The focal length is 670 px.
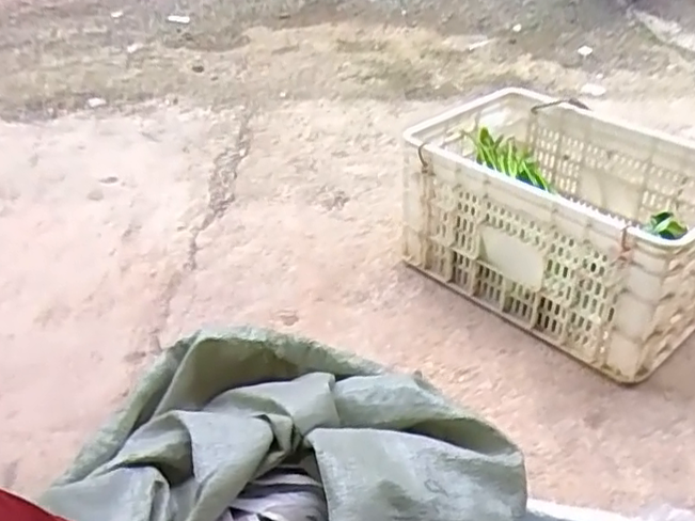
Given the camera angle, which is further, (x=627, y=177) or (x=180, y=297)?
(x=180, y=297)

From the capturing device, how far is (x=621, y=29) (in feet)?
7.63

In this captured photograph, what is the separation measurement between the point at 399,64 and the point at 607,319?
1406 mm

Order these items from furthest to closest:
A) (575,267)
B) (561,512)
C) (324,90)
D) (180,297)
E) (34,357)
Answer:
(324,90)
(180,297)
(34,357)
(575,267)
(561,512)

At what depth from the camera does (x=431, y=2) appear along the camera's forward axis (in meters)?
2.34

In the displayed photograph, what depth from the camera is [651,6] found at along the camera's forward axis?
2.41 metres

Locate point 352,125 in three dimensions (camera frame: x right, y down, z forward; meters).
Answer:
(0.017, -0.431, 2.140)

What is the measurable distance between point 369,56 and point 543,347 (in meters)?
1.41

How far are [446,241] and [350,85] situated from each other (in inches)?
42.79

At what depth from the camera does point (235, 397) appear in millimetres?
967

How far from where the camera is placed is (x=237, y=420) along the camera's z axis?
2.725ft

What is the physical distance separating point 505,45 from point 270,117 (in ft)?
2.72

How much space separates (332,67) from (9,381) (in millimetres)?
1482

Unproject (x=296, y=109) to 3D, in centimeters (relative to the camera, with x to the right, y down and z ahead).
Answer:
(-16.8, -49.8, 221.6)

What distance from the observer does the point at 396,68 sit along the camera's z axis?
7.378 feet

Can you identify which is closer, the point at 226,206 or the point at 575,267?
the point at 575,267

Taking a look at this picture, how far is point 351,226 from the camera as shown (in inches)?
64.81

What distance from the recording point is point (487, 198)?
1.23m

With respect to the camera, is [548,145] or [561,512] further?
[548,145]

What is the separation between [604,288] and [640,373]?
180 mm

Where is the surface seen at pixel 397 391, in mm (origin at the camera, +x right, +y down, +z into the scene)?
(67, 174, 891)

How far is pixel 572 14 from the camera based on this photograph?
7.997 feet

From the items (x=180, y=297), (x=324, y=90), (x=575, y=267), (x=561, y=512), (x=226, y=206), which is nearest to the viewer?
(x=561, y=512)
